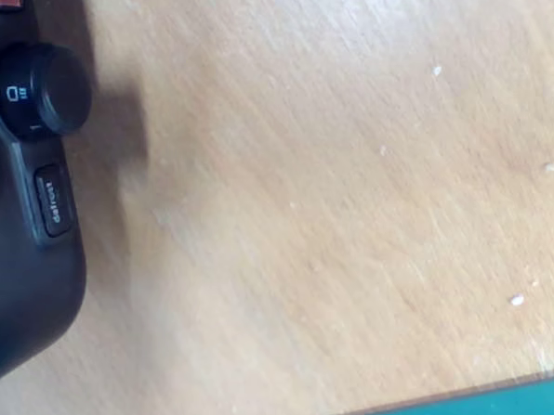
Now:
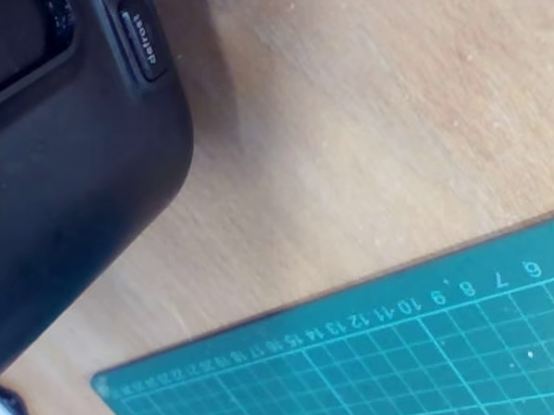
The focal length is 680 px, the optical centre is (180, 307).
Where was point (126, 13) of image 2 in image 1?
[41, 179]
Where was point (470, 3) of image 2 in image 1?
[319, 228]
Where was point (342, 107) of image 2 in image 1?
[216, 288]
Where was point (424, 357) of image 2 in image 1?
out of view
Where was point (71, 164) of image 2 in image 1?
out of view
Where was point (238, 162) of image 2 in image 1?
[125, 318]
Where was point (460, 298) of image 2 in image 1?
out of view
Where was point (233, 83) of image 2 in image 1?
[130, 250]
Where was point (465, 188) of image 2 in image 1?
[308, 375]
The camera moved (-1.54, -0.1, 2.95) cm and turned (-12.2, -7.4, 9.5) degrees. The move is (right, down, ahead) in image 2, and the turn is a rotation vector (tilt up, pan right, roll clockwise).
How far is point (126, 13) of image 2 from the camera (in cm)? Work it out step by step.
In image 1: (41, 179)
Lens distortion: small
With the camera's turn undone = (41, 179) rotated by (12.2, 7.4, -9.5) degrees = (93, 44)
Parallax in x = 93 - 126 = -33 px
Pixels from centre = 93 - 180 = -87 px
Depth = (focal length · move right - pixels from centre · move ahead) / parallax = (680 · (-1.54) - (-87) · 2.95) / (-33) = (-1047.2 - (-256.65)) / (-33) = -790.55 / (-33) = 24.0 cm
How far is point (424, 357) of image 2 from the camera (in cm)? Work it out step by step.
In image 1: out of view, so can't triangulate
Depth by eye ≈ 33.7 cm
